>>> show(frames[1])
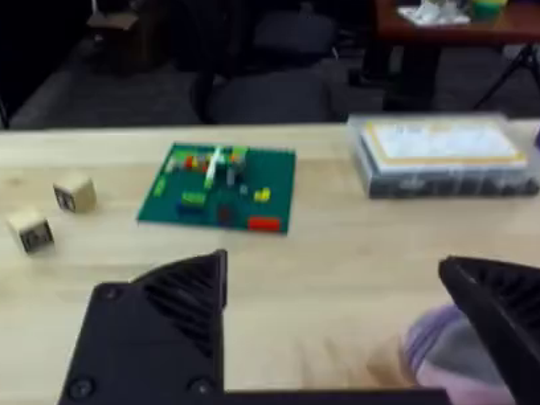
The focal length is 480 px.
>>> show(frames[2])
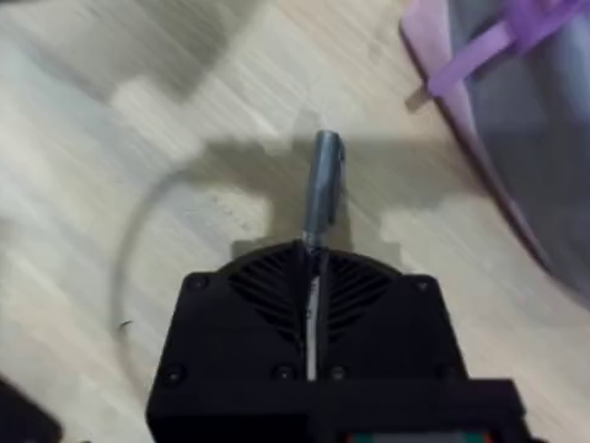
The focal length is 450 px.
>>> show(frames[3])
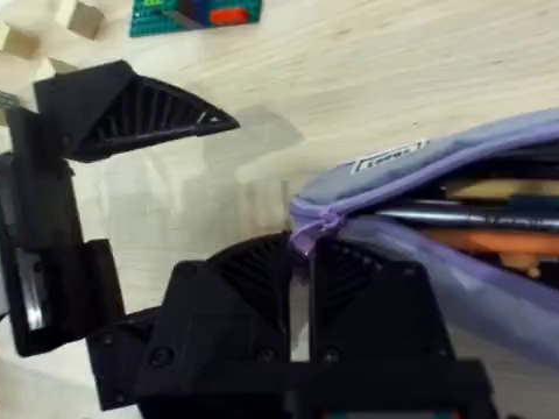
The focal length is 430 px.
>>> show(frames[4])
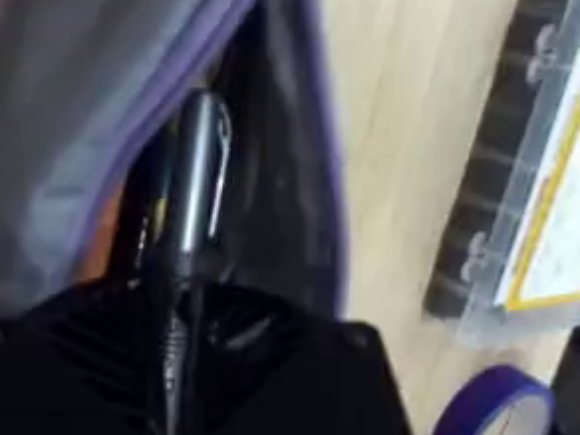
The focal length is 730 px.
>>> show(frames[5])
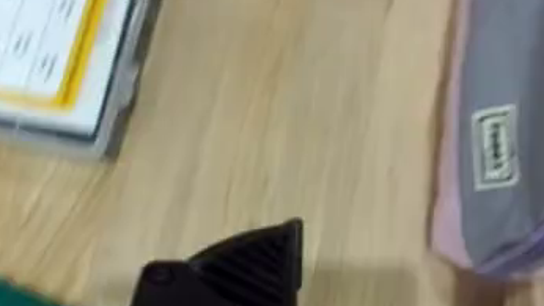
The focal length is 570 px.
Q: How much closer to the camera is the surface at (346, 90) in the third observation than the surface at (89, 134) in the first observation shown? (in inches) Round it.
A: 14 in
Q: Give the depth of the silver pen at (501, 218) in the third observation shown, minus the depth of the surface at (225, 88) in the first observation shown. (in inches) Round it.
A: -63 in
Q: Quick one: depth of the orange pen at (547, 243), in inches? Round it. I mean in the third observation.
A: 7 in
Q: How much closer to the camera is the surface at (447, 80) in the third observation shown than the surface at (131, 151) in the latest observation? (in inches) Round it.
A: 4 in
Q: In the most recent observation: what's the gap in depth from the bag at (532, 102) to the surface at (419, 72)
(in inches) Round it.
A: 4 in
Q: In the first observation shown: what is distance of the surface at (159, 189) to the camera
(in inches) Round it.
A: 22 in
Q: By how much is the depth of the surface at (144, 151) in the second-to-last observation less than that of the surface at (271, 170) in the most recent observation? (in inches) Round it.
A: 6 in
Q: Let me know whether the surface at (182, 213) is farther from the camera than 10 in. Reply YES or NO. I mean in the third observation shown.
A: YES
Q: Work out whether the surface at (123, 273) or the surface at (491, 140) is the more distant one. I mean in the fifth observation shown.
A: The surface at (123, 273)
